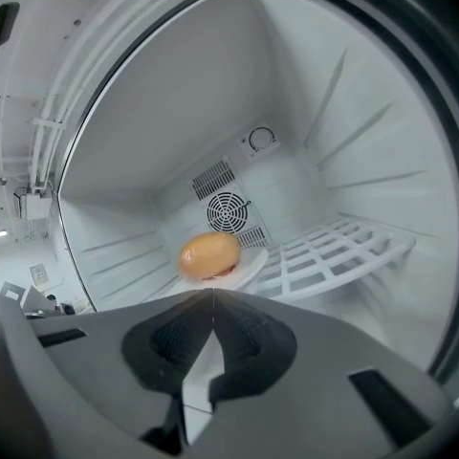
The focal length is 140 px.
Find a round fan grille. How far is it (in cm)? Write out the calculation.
Pixel: (226, 211)
Edge pixels: (207, 211), (246, 213)
Size in the image = sqrt((246 - 207)^2 + (213 - 211)^2) = 39 px
Physical size ≈ 7.8 cm
Depth = focal length * physical size / size in the image = 140 * 7.8 / 39 = 28.0 cm
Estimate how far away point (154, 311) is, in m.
0.069
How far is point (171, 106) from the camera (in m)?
0.147
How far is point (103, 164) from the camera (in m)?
0.179
